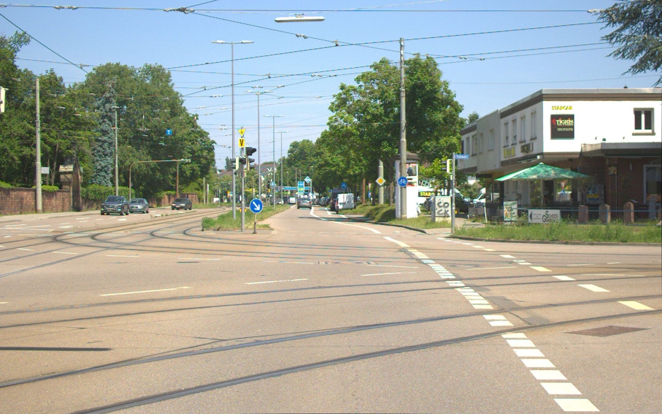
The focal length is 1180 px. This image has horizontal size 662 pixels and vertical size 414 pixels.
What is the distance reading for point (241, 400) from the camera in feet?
29.0

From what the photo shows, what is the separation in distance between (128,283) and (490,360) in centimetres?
1066

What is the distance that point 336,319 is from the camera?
14.6m

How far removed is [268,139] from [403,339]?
127ft

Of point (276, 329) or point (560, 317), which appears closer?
point (276, 329)

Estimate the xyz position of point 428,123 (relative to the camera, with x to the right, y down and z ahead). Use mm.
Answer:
(6467, -5149, 77050)

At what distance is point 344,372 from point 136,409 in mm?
2317

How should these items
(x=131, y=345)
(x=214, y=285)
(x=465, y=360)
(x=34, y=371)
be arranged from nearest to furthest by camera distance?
(x=34, y=371) → (x=465, y=360) → (x=131, y=345) → (x=214, y=285)

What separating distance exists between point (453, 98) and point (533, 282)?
183ft

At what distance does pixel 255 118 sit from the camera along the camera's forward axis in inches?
2016

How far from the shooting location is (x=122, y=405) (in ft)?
28.3

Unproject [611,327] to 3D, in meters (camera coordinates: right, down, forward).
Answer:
(3.25, 1.42, 13.59)

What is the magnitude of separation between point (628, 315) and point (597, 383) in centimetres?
564

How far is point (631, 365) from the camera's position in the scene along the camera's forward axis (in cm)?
1069

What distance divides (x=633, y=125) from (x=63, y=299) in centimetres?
4896

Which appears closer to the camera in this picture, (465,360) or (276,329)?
(465,360)

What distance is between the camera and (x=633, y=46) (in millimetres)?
49401

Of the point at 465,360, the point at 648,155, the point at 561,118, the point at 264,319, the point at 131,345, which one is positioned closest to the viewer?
the point at 465,360

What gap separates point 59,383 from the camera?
9795 millimetres

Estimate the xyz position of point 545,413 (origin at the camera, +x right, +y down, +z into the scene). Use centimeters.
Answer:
(155, 150, 845)

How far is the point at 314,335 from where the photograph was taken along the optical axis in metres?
13.1

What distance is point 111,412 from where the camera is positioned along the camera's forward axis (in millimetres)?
8465

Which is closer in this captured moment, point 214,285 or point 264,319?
point 264,319
